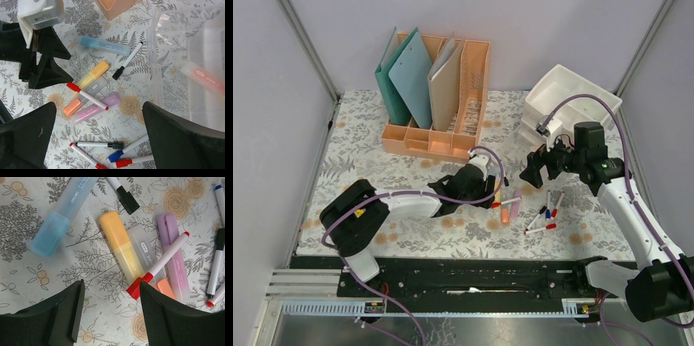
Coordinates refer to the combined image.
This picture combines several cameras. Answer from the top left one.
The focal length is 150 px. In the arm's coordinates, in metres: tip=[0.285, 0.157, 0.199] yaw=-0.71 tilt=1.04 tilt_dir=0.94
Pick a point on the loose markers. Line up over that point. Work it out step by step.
Loose markers: pixel (116, 145)
Where the gripper would land: (112, 107)
Offset right in the image ≈ 0.007 m
Offset up in the image ≈ -0.077 m
Image right, in the arm's axes = (cos(yaw), sin(yaw)) = (cos(-0.71), sin(-0.71)) = (0.758, -0.652)
Image up, in the arm's axes = (-sin(yaw), cos(yaw)) = (0.652, 0.758)
Move = offset right * image right + offset up * image up = 0.007 * (0.758, -0.652) + (-0.077) * (0.652, 0.758) = (-0.045, -0.063) m
Goal = tip + move = (0.285, 0.157) + (-0.045, -0.063) = (0.240, 0.094) m
Distance to move = sqrt((-0.045)^2 + (-0.063)^2) = 0.077 m
Lined up already (within 0.02 m)? 0.077 >= 0.02, so no
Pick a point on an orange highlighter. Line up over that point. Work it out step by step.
Orange highlighter: pixel (206, 79)
Where the gripper would land: (112, 107)
Offset right in the image ≈ 0.156 m
Offset up in the image ≈ 0.041 m
Image right, in the arm's axes = (cos(yaw), sin(yaw)) = (cos(-0.71), sin(-0.71)) = (0.758, -0.652)
Image up, in the arm's axes = (-sin(yaw), cos(yaw)) = (0.652, 0.758)
Move = offset right * image right + offset up * image up = 0.156 * (0.758, -0.652) + 0.041 * (0.652, 0.758) = (0.145, -0.071) m
Goal = tip + move = (0.285, 0.157) + (0.145, -0.071) = (0.430, 0.086) m
Distance to move = sqrt(0.145^2 + (-0.071)^2) = 0.161 m
Lined up already (within 0.02 m)? 0.161 >= 0.02, so no
